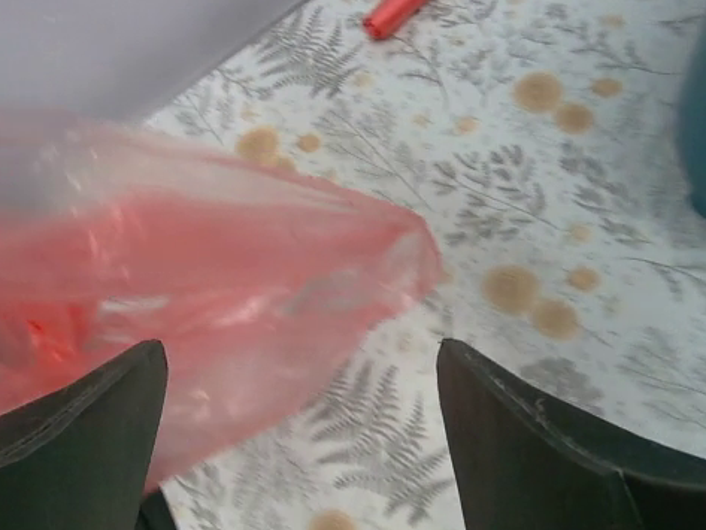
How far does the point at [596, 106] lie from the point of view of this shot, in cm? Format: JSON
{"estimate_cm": 51.3}
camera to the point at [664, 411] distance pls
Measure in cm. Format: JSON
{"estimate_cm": 42.4}
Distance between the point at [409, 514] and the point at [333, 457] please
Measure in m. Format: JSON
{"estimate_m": 0.072}
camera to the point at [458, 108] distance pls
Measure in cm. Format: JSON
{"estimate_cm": 54.3}
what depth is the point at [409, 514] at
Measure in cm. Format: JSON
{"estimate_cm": 43.7}
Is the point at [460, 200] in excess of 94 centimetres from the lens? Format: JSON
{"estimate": false}
